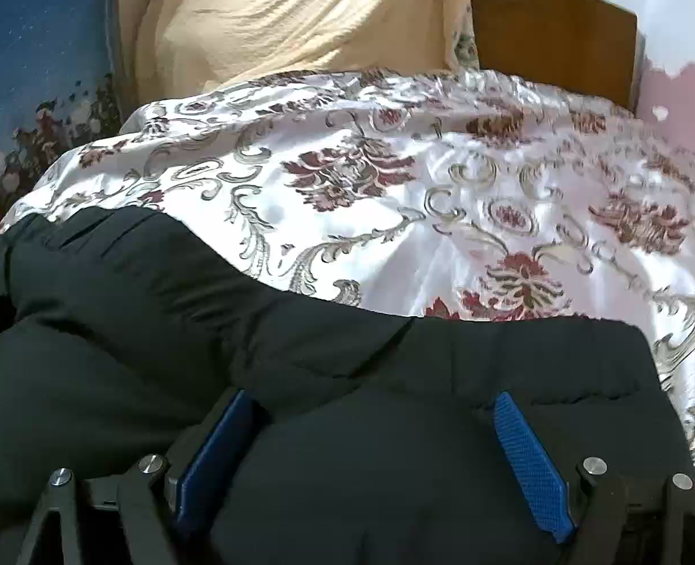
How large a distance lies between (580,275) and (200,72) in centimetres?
115.3

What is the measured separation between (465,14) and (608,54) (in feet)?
2.011

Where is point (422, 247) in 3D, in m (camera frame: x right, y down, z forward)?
(0.063, -0.029, 0.291)

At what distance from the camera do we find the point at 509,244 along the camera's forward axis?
29.7 cm

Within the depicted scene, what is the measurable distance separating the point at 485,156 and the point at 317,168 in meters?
0.228

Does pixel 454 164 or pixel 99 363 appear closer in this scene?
pixel 99 363

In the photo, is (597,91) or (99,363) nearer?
(99,363)

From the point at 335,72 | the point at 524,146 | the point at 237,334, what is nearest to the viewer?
the point at 237,334

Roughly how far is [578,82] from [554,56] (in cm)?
14.3

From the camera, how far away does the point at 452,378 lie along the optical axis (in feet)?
0.470

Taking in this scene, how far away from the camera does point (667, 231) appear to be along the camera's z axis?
294mm

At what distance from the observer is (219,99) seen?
0.627m

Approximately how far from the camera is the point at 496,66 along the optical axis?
1.103 metres

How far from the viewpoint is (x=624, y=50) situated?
84.8cm

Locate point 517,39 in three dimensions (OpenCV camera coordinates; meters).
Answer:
(0.638, -0.966, 1.013)

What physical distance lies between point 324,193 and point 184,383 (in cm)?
28.5

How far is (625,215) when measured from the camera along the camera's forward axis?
0.350 meters

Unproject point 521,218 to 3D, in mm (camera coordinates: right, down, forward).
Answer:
(181, -69, 332)

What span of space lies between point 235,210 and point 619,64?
1.562m

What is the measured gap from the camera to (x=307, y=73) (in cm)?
79.7

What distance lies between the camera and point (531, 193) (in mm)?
370

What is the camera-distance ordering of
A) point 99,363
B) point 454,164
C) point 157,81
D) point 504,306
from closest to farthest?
point 99,363
point 504,306
point 454,164
point 157,81

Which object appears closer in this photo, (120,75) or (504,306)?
(504,306)
